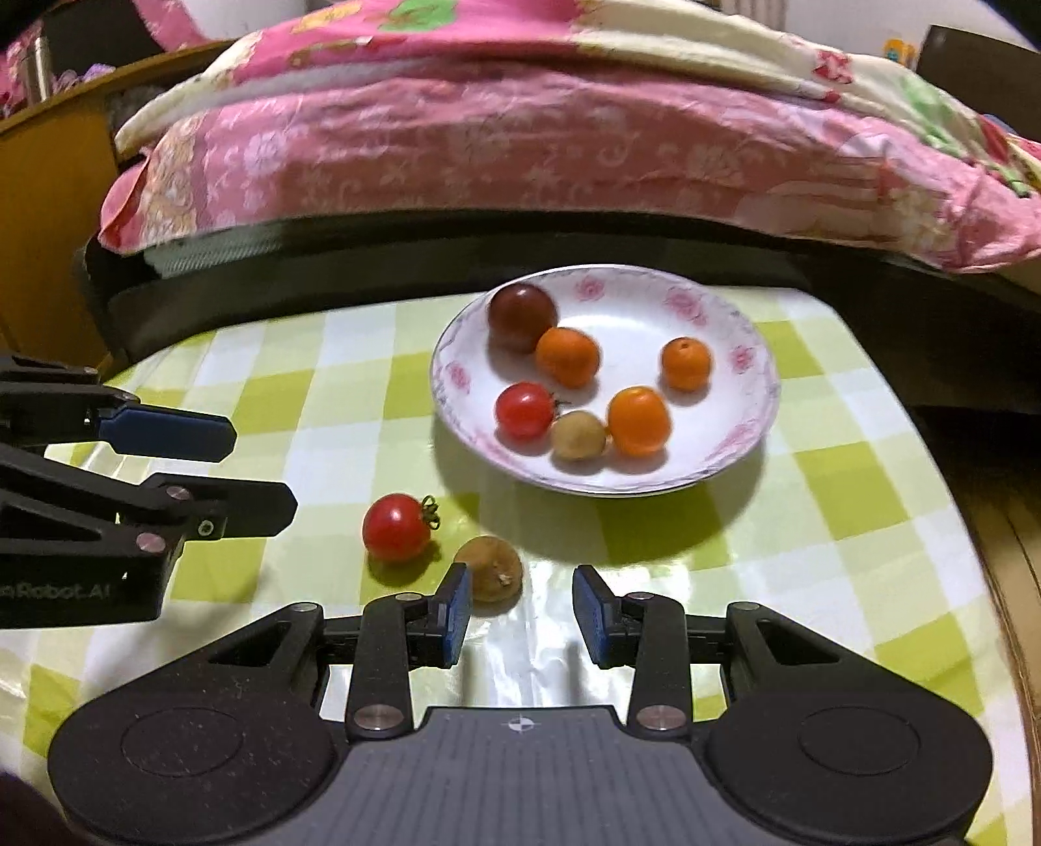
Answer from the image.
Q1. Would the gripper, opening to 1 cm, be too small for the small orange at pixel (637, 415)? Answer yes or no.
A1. yes

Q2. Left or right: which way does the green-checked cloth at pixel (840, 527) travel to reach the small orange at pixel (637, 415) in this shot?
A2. left

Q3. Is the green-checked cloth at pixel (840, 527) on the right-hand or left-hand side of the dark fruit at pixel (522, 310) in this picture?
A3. right

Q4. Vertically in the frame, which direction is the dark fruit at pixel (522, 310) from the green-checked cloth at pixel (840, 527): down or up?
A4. up

